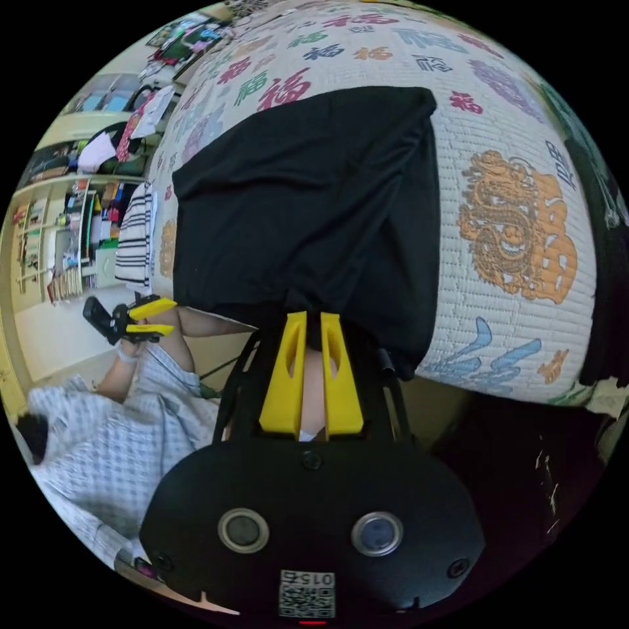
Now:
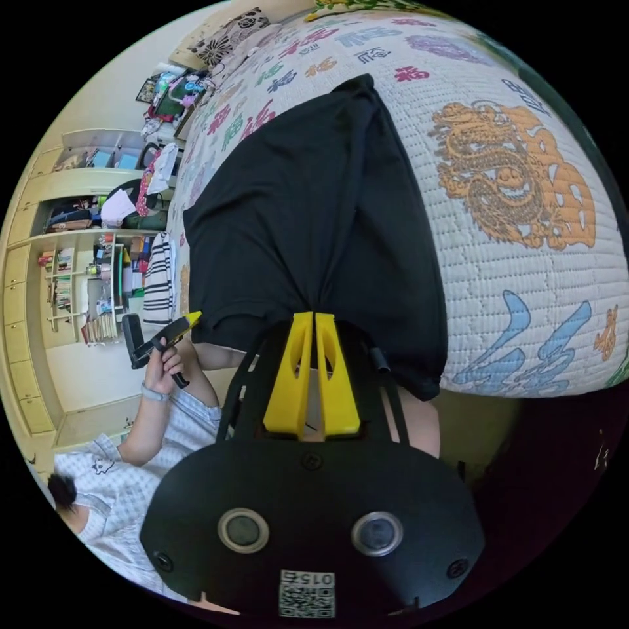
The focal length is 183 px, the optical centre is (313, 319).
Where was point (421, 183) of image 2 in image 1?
[443, 216]
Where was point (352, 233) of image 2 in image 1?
[375, 241]
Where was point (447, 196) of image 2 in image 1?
[459, 234]
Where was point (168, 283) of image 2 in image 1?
[146, 238]
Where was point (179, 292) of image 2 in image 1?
[159, 250]
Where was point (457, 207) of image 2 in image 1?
[464, 246]
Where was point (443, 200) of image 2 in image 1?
[455, 237]
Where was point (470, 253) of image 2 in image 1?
[462, 284]
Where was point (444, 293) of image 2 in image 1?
[436, 309]
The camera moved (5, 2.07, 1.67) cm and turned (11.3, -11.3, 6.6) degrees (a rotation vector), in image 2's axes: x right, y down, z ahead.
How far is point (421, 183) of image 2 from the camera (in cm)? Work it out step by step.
Match in image 1: (443, 216)
Lens distortion: too large to triangulate
Depth ≈ 10.6 cm
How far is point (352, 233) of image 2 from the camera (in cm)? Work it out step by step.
Match in image 1: (375, 241)
Lens distortion: small
With the camera's turn undone = (375, 241) rotated by (-11.3, 11.3, -6.6) degrees = (405, 268)
Parallax in x = 405 − 352 = 53 px
Pixels from centre = 405 − 313 = 92 px
Depth = (focal length × move right − pixels from centre × move ahead) / parallax = (183 × 5 − 92 × 1.67) / 53 = (915 − 153.64) / 53 = 761.36 / 53 = 14.4 cm
